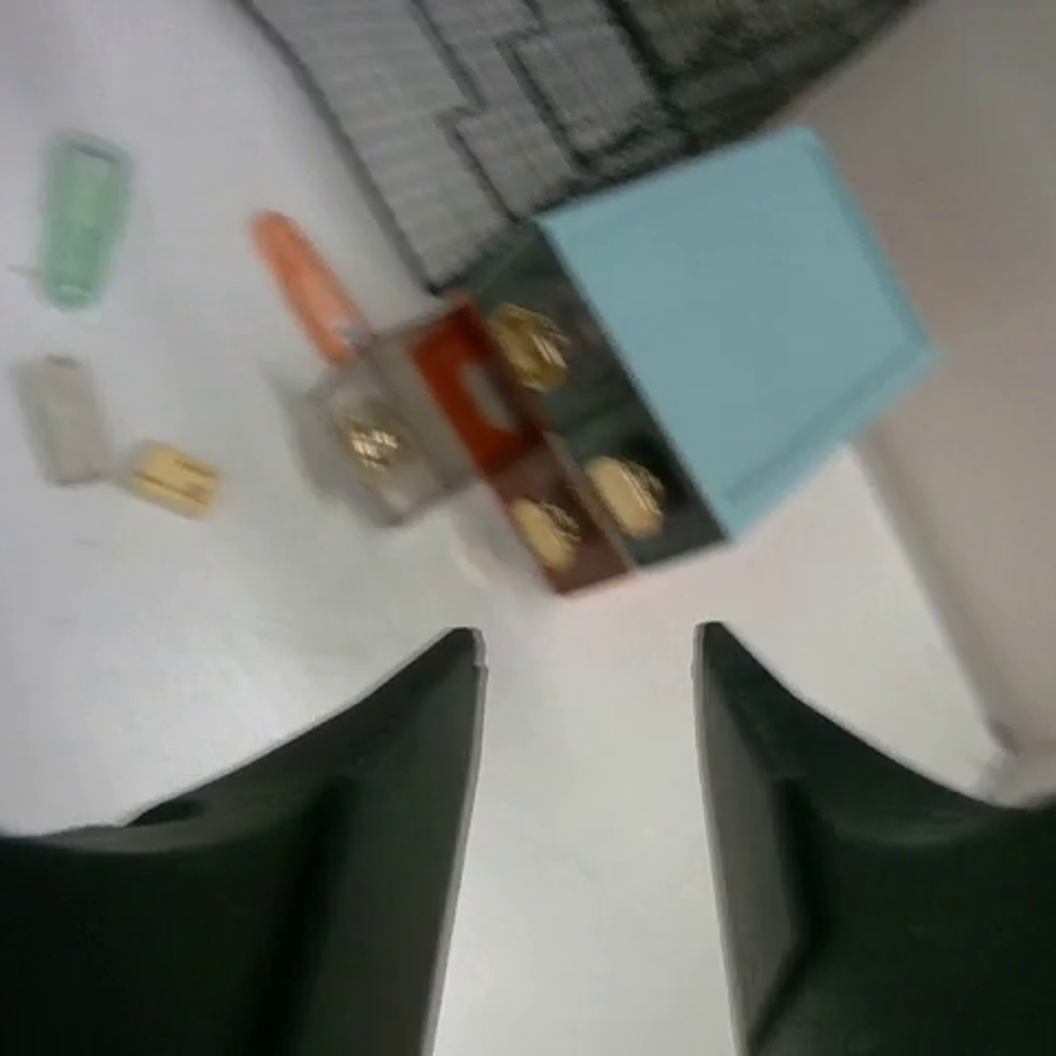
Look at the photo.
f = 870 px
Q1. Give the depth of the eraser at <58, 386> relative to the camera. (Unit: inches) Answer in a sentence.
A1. The eraser at <58, 386> sits about 14.8 inches away.

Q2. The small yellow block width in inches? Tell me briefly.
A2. Around 1.0 inches across.

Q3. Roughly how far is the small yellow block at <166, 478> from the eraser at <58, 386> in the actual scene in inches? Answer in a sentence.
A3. I get 2.4 inches.

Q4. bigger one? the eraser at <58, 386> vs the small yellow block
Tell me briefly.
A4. The eraser, at its longest.

